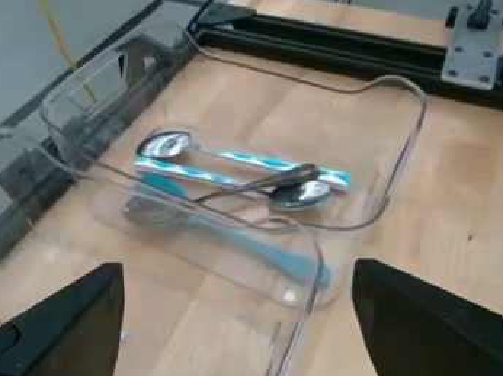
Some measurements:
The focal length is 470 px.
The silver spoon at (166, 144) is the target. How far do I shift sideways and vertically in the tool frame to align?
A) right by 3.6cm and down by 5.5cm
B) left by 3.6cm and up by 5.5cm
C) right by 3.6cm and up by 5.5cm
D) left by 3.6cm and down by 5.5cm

D

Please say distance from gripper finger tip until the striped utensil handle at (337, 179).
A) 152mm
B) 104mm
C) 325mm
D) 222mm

C

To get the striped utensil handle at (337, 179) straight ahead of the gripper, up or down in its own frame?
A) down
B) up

A

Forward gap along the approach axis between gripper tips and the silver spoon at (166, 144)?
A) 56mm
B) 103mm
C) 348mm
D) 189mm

C

